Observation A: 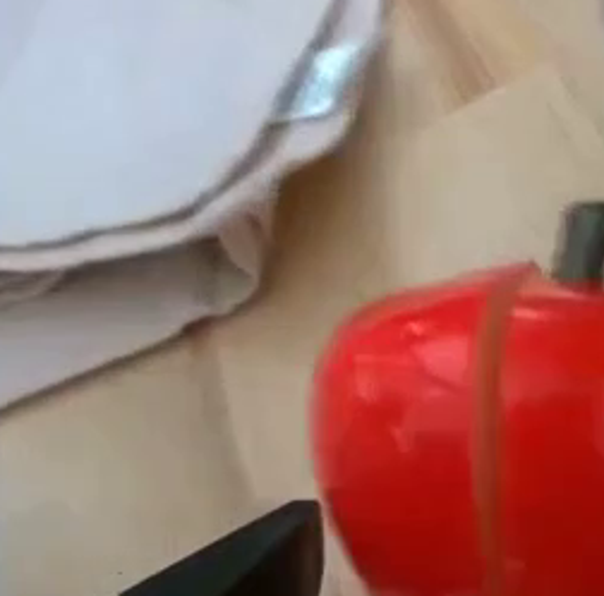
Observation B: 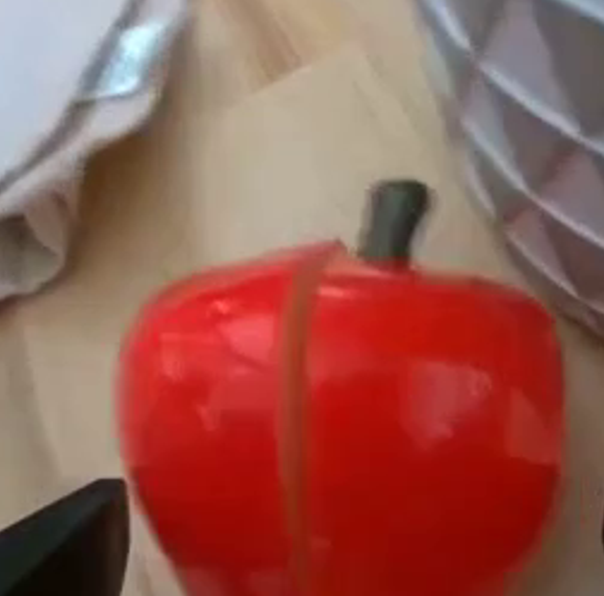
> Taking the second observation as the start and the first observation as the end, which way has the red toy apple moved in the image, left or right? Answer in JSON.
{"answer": "right"}
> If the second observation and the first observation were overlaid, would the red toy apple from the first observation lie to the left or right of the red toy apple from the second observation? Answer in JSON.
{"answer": "right"}
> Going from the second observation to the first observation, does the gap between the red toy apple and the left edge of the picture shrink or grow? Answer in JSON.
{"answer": "grow"}
